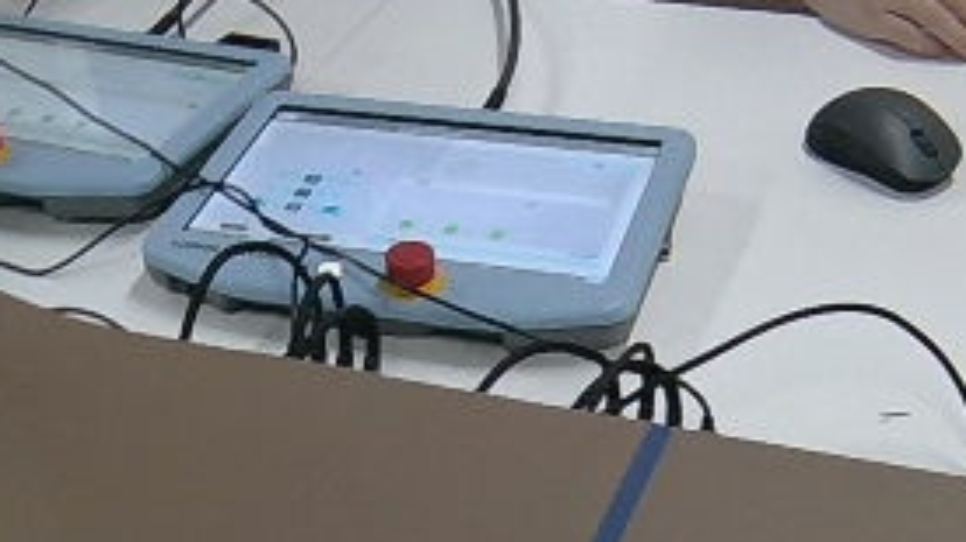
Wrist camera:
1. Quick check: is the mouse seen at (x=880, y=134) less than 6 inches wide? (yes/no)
yes
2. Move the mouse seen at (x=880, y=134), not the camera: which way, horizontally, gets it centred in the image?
left
